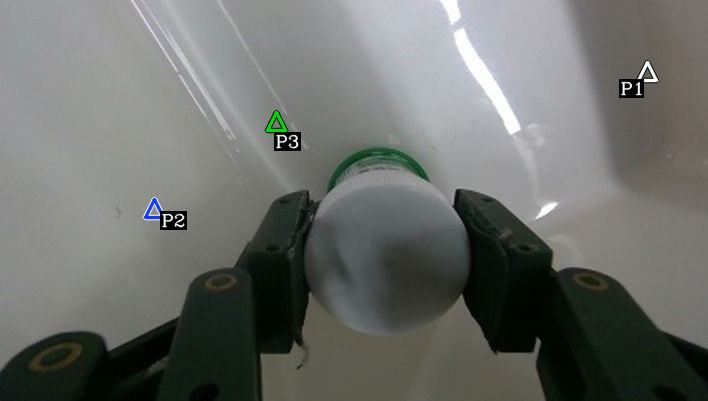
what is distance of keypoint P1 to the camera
About 12.2 centimetres.
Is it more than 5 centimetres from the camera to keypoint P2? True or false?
true
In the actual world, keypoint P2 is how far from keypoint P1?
About 16.4 centimetres, straight-line.
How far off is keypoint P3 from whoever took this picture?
13.4 centimetres or so.
